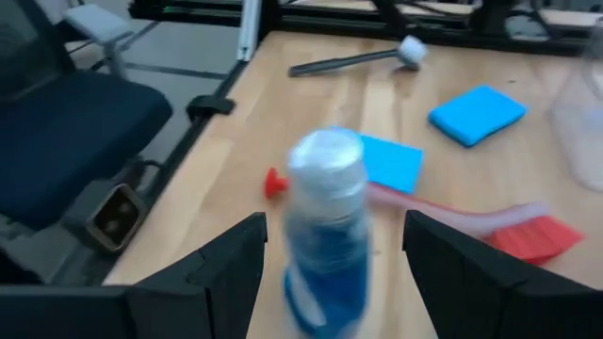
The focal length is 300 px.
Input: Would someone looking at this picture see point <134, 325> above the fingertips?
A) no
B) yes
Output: A
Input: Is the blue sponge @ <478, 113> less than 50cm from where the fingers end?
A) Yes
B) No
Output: A
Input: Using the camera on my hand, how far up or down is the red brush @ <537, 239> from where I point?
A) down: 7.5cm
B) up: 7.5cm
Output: A
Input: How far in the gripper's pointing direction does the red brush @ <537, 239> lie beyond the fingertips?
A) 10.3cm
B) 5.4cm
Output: A
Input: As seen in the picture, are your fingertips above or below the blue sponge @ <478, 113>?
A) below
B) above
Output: A
